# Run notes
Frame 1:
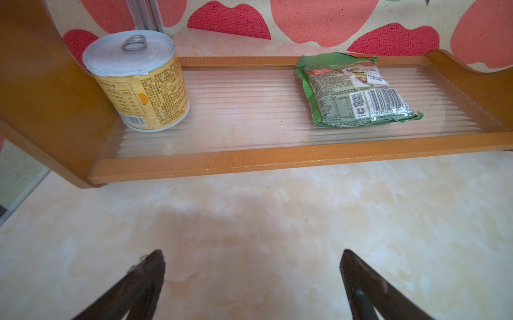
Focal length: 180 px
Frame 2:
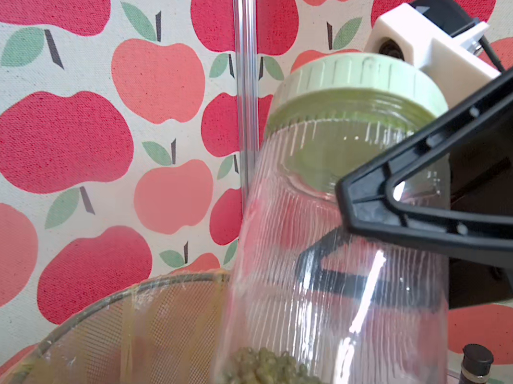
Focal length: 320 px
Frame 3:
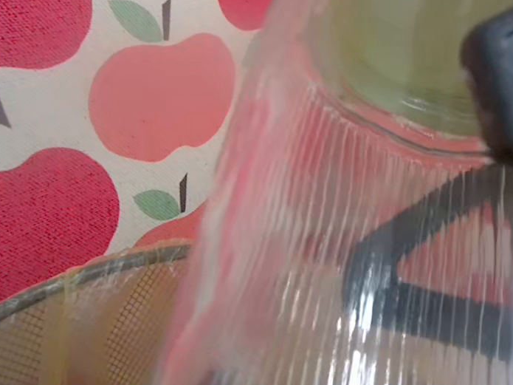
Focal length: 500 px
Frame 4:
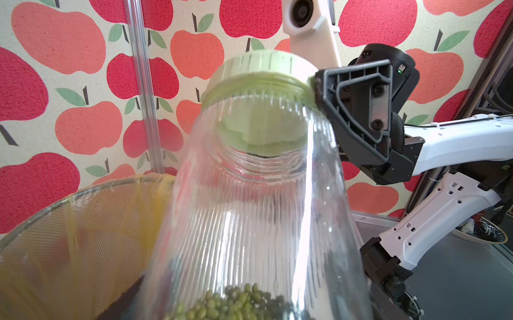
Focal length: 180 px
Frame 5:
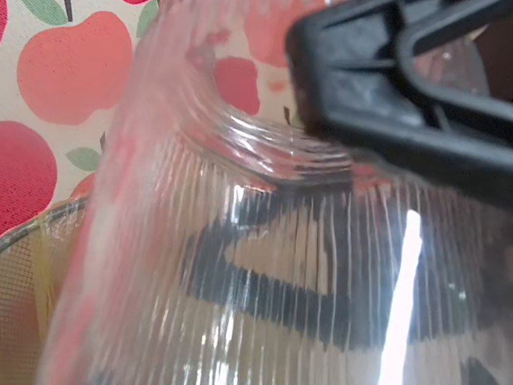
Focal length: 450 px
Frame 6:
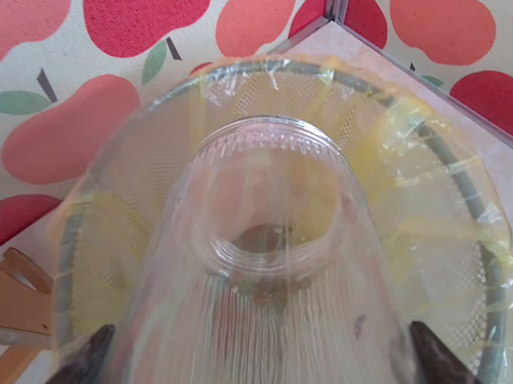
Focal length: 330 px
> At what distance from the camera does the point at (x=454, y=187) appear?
7.3 in
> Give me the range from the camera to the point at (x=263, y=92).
9.5 in
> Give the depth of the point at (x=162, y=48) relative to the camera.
18.2 in
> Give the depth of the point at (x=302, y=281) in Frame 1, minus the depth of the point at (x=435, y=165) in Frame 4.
-4.2 in
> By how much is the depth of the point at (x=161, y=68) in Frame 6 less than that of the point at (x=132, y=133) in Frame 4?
6.5 in
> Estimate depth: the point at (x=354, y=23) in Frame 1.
13.2 in
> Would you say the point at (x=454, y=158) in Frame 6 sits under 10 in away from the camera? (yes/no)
yes
